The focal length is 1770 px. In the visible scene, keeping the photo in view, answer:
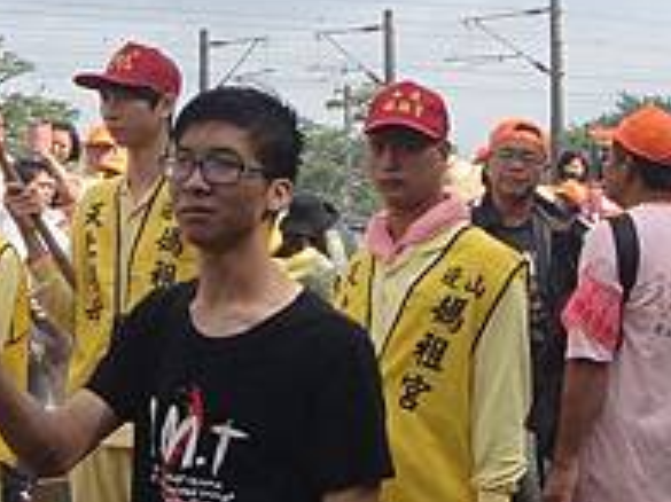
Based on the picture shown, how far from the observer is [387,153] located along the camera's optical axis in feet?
14.4

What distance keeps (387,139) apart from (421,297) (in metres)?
0.42

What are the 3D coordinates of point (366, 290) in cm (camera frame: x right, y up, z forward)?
(8, -10, 444)

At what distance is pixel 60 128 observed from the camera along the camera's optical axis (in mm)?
9870

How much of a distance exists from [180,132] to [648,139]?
2.29 meters

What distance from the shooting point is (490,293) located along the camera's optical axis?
4233 millimetres

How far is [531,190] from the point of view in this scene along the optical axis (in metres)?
5.89

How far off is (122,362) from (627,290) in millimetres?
2057

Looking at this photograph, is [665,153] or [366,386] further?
[665,153]

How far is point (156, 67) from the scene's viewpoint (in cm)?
511

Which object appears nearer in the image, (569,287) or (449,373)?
(449,373)

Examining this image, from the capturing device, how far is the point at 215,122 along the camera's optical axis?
115 inches

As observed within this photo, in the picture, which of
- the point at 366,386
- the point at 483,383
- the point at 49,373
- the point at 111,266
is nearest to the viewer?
the point at 366,386

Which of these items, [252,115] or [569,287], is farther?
[569,287]

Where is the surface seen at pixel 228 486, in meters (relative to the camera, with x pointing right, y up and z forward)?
(-0.17, -0.38, 2.85)

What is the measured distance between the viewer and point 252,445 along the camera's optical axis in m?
2.84

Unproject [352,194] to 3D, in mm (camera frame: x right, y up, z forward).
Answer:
(396, 1323, 41107)

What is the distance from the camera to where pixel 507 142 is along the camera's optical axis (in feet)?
19.0

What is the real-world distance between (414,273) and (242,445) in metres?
1.53

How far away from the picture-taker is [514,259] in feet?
14.1

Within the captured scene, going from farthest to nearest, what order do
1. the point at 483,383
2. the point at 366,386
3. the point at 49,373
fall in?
the point at 49,373 → the point at 483,383 → the point at 366,386

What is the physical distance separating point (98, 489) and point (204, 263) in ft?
7.01

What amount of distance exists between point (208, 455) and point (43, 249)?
2741 millimetres
